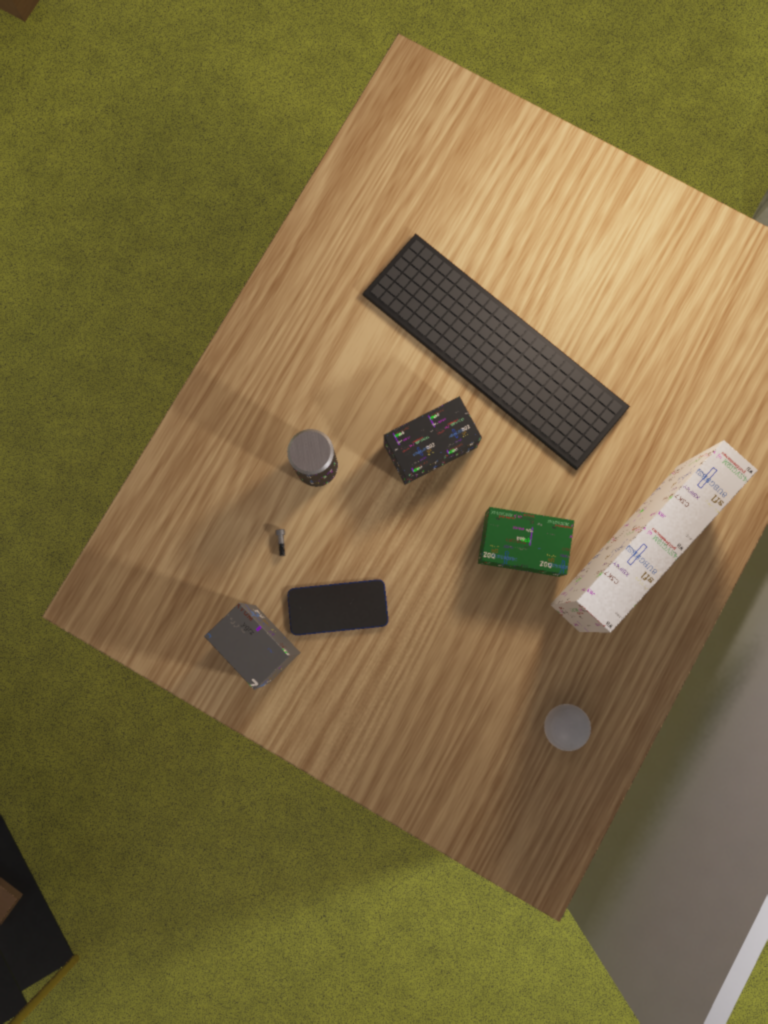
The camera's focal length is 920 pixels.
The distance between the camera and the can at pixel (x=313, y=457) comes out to 1.30 m.
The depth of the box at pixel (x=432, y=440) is 1.34 m.
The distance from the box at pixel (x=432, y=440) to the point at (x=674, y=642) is 0.48 m.
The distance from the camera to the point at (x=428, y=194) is 1.47 m.
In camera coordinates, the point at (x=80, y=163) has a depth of 2.38 m.
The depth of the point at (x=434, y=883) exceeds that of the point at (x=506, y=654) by 0.77 m.
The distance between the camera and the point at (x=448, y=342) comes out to 1.43 m.
